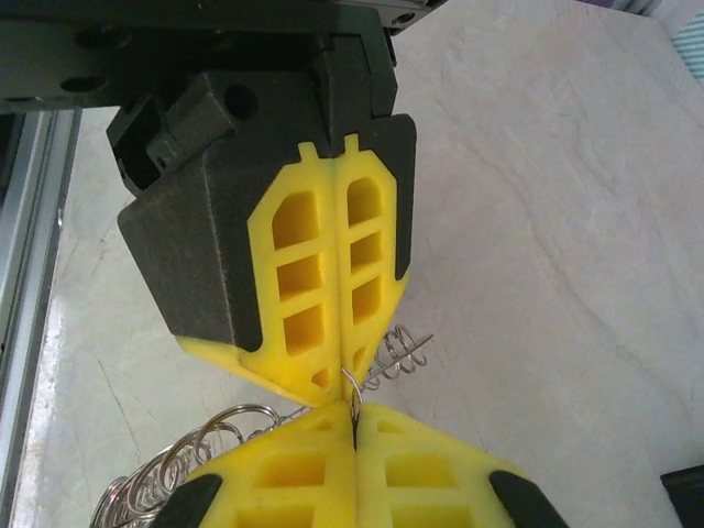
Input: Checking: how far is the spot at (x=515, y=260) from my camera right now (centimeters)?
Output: That's 34.8 centimeters.
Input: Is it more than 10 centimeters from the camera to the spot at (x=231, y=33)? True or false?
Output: false
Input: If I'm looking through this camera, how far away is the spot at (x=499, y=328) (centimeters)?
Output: It's 31.5 centimeters away.
